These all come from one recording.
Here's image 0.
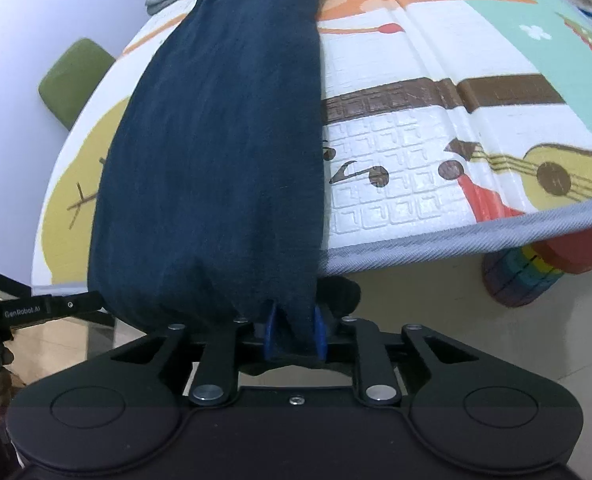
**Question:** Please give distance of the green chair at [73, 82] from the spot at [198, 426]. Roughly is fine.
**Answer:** Approximately 160 centimeters.

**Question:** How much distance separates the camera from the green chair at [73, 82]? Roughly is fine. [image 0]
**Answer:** Approximately 97 centimeters.

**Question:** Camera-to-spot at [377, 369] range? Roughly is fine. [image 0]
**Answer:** Approximately 7 centimeters.

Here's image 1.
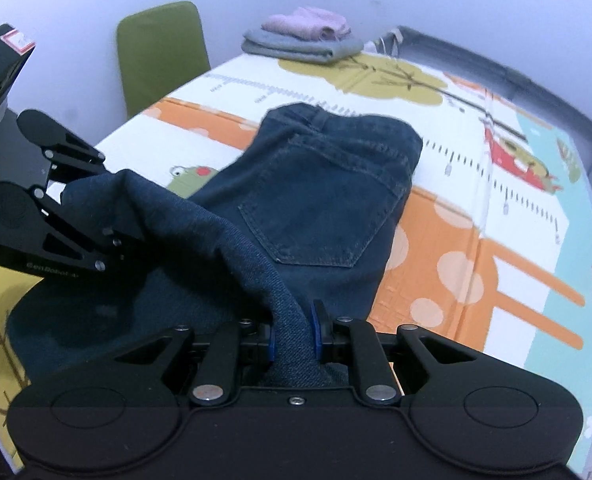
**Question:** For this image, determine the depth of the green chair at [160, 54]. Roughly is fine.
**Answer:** Approximately 100 centimeters.

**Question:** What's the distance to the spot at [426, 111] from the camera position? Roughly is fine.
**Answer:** Approximately 49 centimeters.

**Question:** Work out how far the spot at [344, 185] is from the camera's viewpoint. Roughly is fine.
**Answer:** Approximately 29 centimeters.

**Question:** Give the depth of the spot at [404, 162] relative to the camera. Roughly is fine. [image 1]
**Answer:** Approximately 31 centimeters.

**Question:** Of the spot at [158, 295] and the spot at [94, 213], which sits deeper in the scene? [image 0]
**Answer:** The spot at [94, 213].

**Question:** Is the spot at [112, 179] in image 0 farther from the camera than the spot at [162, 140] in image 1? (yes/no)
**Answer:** No.

